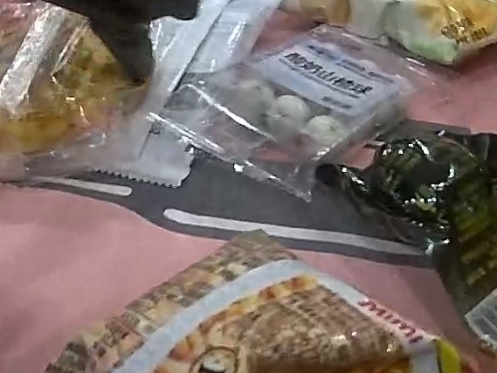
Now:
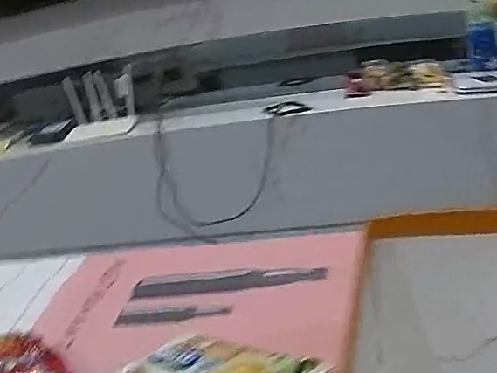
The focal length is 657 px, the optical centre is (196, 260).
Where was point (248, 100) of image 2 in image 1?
out of view
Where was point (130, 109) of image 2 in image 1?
out of view
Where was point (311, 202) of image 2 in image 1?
out of view
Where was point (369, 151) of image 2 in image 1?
out of view
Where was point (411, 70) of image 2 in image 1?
out of view
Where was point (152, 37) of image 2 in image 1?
out of view
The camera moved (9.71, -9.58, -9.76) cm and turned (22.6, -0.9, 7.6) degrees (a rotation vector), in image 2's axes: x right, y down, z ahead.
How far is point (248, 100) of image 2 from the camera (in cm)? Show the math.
Match in image 1: out of view, so can't triangulate
Depth ≈ 178.0 cm
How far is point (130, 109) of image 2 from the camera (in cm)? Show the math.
Match in image 1: out of view, so can't triangulate
Depth ≈ 183.8 cm
